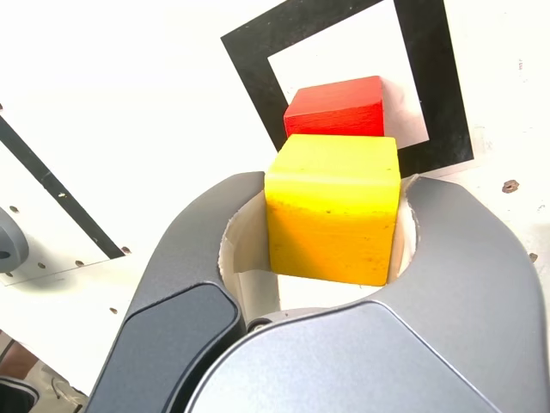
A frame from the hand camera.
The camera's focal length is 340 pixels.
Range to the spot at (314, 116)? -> 13.7 centimetres.
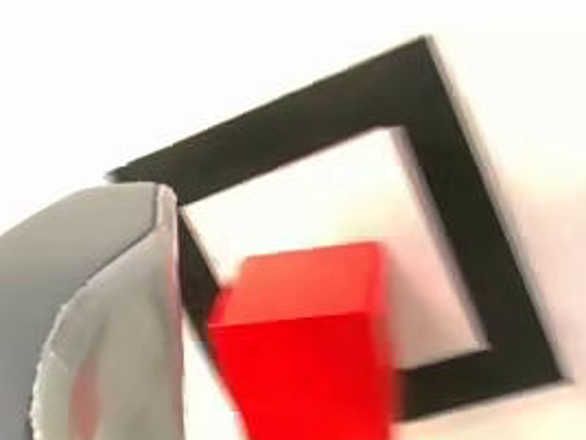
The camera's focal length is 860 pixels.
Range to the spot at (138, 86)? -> 23.2 centimetres.
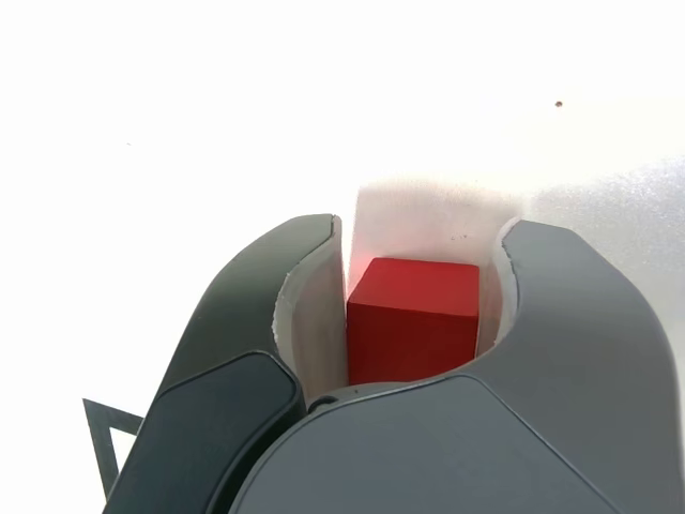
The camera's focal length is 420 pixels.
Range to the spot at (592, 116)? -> 12.9 centimetres.
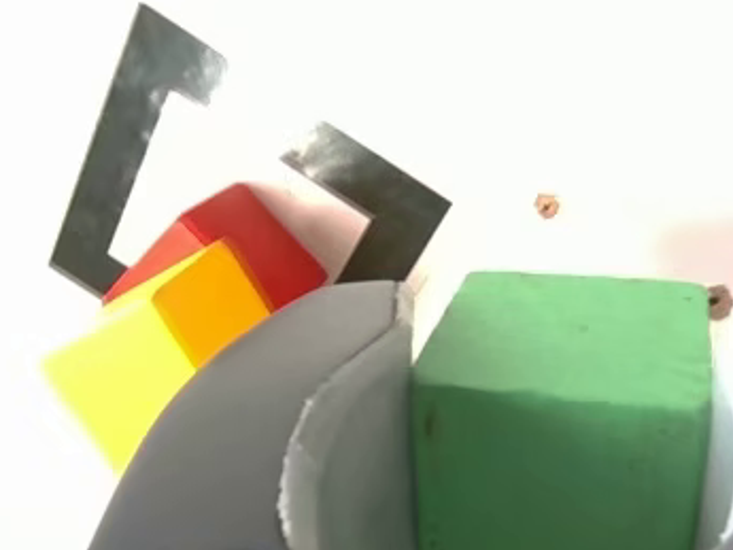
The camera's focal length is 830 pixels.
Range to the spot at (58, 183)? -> 27.8 centimetres.
